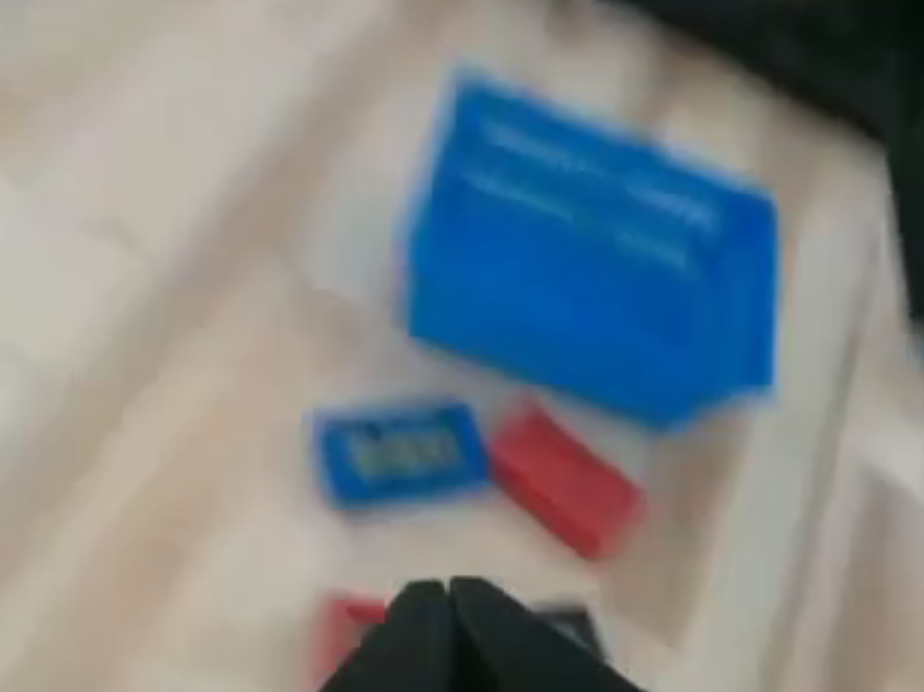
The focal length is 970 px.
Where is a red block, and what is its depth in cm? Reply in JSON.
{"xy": [564, 481], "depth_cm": 38.6}
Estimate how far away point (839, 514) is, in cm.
43.4
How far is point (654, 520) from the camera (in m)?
0.407
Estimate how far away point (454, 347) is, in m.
0.417
